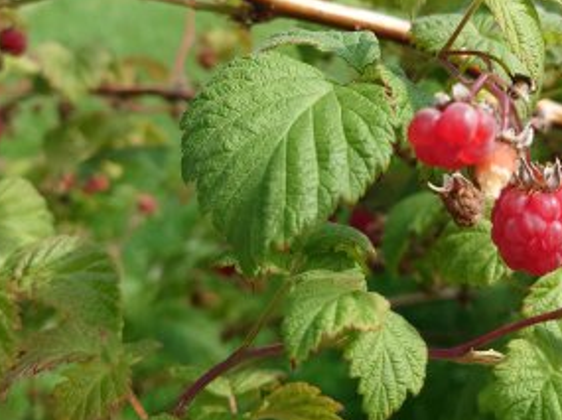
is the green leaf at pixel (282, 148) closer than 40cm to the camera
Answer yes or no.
Yes.
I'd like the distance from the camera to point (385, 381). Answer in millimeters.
Around 297mm.
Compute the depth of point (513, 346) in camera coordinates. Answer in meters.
Maybe 0.310m.
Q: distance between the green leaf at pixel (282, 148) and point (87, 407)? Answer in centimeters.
Looks like 7.8cm.
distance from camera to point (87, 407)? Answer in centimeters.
32.0cm.
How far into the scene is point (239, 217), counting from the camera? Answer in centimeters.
Depth: 27.2cm.
